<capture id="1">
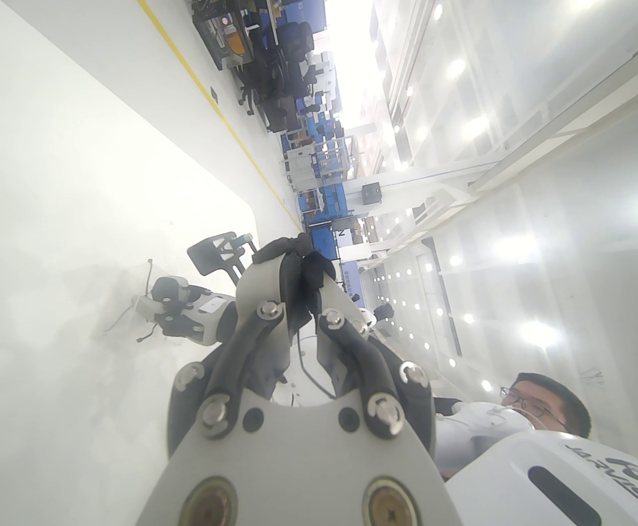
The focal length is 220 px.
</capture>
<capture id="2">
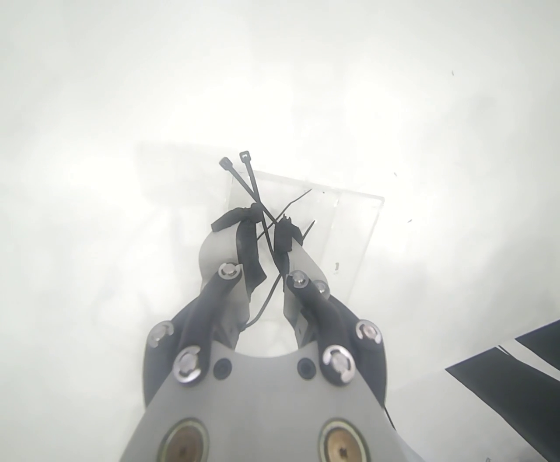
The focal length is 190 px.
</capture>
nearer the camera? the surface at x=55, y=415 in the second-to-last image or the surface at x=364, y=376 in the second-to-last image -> surface at x=364, y=376 in the second-to-last image
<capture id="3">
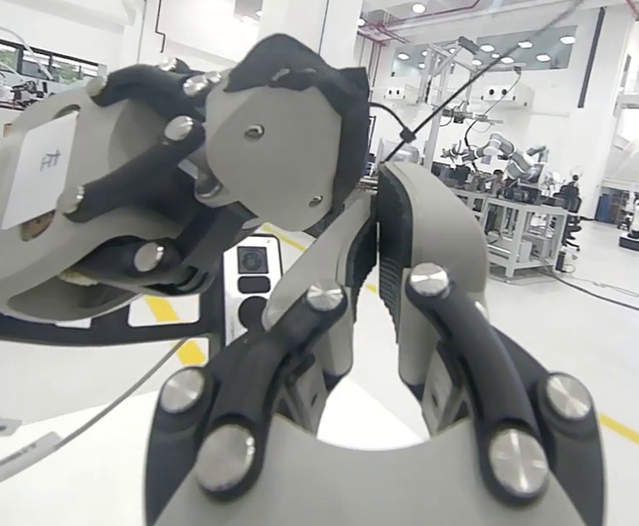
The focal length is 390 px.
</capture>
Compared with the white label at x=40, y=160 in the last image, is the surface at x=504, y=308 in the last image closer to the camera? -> No
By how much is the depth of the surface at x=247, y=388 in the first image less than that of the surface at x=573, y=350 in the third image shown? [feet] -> 7.8
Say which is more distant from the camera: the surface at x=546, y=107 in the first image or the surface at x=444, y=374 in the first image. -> surface at x=444, y=374 in the first image
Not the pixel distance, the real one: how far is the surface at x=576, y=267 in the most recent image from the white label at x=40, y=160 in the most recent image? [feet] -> 18.1
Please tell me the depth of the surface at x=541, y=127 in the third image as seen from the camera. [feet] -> 19.1
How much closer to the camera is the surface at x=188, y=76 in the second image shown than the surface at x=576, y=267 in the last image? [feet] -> 14.4
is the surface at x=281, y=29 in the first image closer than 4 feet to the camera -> No
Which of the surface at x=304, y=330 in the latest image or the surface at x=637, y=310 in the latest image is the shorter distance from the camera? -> surface at x=304, y=330 in the latest image
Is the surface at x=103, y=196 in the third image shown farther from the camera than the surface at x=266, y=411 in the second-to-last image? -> Yes
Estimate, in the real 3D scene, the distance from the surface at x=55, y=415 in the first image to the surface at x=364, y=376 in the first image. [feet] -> 1.0
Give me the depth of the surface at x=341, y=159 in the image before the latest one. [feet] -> 0.5
